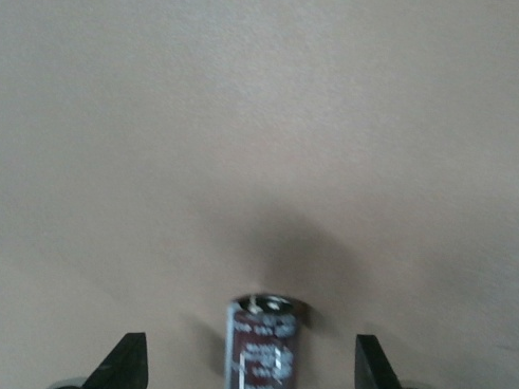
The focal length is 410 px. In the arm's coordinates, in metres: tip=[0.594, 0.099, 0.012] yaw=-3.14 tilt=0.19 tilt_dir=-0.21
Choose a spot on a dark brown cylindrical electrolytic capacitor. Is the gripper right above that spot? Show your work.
Dark brown cylindrical electrolytic capacitor: pixel (264, 322)
Where the gripper would land: (250, 361)
Gap right in the picture ≈ 0.008 m
Gap up in the picture ≈ 0.019 m
Picture right, in the arm's axes = (cos(yaw), sin(yaw)) = (cos(-3.14), sin(-3.14)) = (-1.000, -0.002)
Picture up, in the arm's axes = (-sin(yaw), cos(yaw)) = (0.002, -1.000)
Move = gap right × picture right + gap up × picture up = 0.008 × (-1.000, -0.002) + 0.019 × (0.002, -1.000) = (-0.008, -0.019) m
Goal = tip + move = (0.594, 0.099) + (-0.008, -0.019) = (0.586, 0.080) m
Length of the move = √((-0.008)² + (-0.019)²) = 0.021 m
Lined up (within 0.02 m)? 0.021 ≥ 0.02, so no
